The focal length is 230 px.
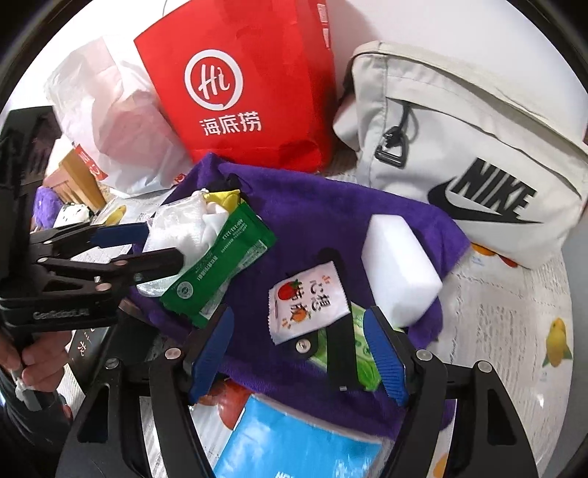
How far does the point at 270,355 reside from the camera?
172 millimetres

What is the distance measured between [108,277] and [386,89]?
0.255 meters

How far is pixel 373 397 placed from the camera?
12.9 centimetres

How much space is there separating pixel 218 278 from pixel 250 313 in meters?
0.045

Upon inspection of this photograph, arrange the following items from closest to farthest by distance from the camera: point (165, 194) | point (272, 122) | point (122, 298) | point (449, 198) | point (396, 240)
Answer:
point (122, 298) → point (396, 240) → point (449, 198) → point (272, 122) → point (165, 194)

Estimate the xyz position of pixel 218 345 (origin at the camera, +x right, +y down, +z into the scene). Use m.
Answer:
(-0.035, 0.041, 0.087)

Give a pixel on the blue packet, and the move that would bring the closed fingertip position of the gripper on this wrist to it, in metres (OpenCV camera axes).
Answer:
(294, 441), offset (-0.003, 0.071, -0.036)

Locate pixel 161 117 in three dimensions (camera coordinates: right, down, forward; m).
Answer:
(-0.237, -0.229, 0.290)

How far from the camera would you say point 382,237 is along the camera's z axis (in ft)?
0.541

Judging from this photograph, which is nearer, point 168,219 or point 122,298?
point 122,298

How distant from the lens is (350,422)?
11.2 cm

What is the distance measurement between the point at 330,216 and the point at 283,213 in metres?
0.054

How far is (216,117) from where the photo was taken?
0.788 feet

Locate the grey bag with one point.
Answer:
(459,147)

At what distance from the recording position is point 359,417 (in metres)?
0.116

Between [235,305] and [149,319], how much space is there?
9.1cm

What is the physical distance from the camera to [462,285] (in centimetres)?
18.2

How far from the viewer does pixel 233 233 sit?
212 millimetres

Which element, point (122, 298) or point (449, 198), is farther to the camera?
point (449, 198)
